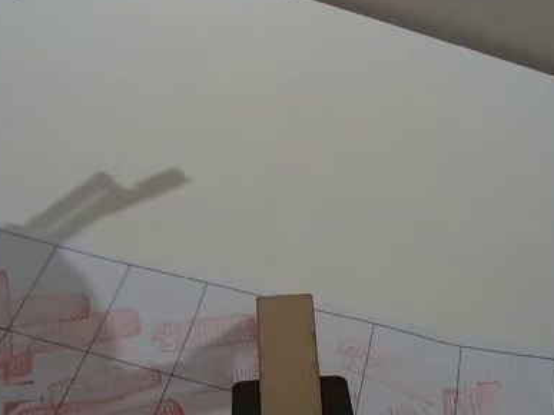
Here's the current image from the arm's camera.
How far is the surface at (83, 189) beyond the surface at (189, 328) as seen from the camera? Answer in centimetres.
-> 4 centimeters
